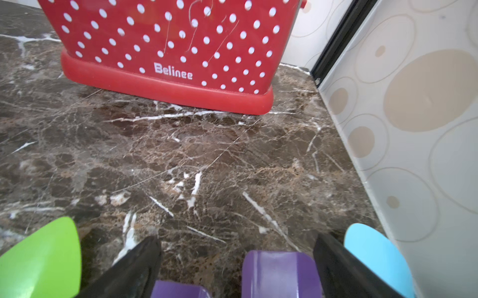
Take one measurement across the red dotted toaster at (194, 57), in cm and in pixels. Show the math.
True size ≈ 25.7 cm
Opposite edges: (61, 57), (281, 57)
Size in pixels = 281 - 61 = 220 px
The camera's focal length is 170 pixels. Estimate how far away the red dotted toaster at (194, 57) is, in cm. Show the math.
Depth = focal length × true size / size in pixels = 170 × 25.7 / 220 = 19.9 cm
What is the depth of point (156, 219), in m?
0.158
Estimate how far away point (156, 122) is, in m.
0.218
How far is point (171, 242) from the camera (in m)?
0.151
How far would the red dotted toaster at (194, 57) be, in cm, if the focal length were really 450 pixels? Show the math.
Depth = focal length × true size / size in pixels = 450 × 25.7 / 220 = 52.6 cm
